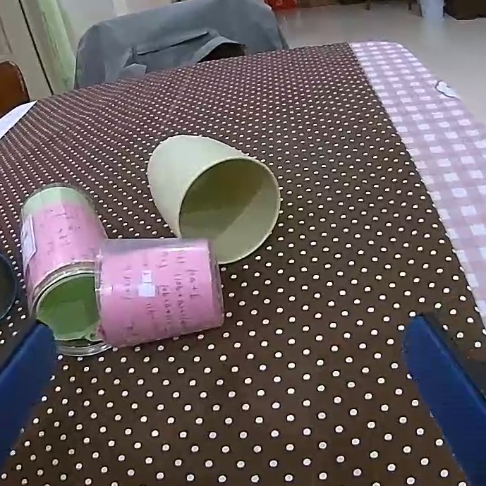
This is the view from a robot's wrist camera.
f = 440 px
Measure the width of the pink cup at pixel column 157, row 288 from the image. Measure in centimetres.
About 7 centimetres.
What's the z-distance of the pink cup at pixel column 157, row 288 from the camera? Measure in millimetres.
About 234 millimetres.
